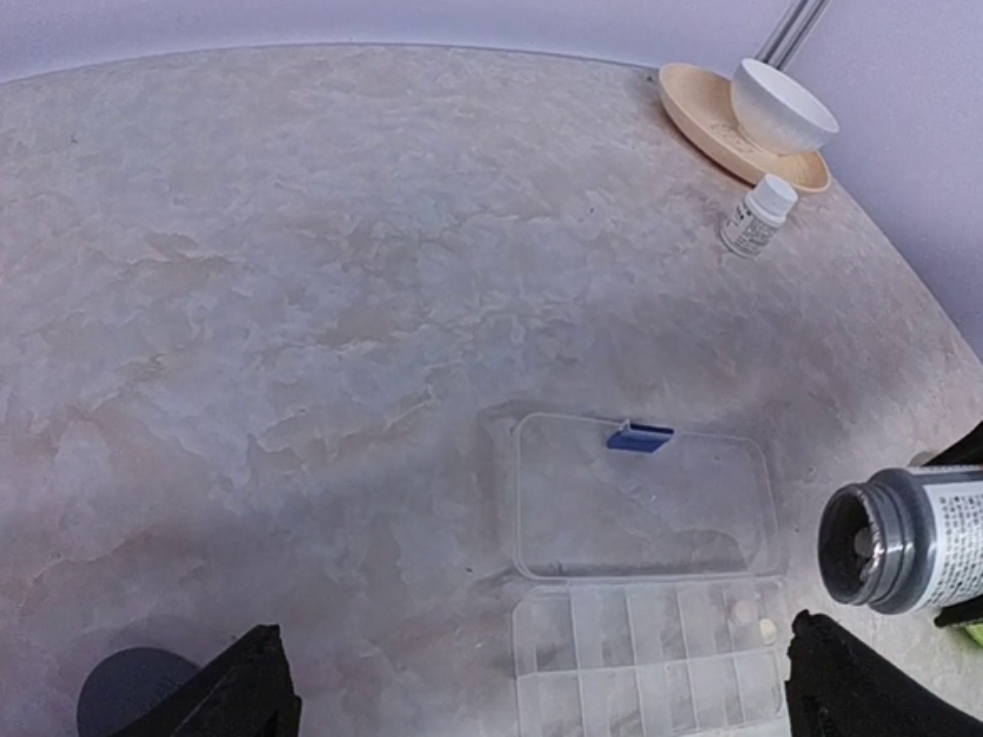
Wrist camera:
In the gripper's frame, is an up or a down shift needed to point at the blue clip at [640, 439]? The gripper should go down.
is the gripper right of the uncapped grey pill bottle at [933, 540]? no
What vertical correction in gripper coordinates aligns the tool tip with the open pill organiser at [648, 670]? The gripper should go 115 mm down.
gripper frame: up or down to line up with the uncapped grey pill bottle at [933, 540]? Move the gripper down.
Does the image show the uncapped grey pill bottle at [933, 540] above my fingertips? Yes.
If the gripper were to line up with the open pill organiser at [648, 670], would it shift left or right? For the open pill organiser at [648, 670], it's right.
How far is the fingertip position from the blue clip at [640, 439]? Approximately 175 mm.
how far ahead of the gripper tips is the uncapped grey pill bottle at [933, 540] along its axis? Estimated 47 mm.
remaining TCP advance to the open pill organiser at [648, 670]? Looks like 75 mm.
